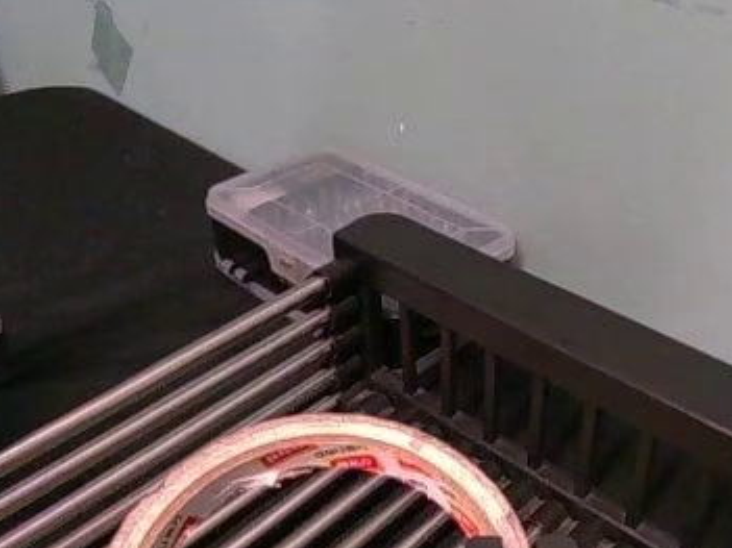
Tell me if the surface at <142, 328> is nearer to the camera than 100 centimeters. (yes/no) yes
The surface at <486, 215> is how far from the camera? 43.8 centimeters
nearer the camera? the surface at <503, 388> or the surface at <13, 119> the surface at <503, 388>
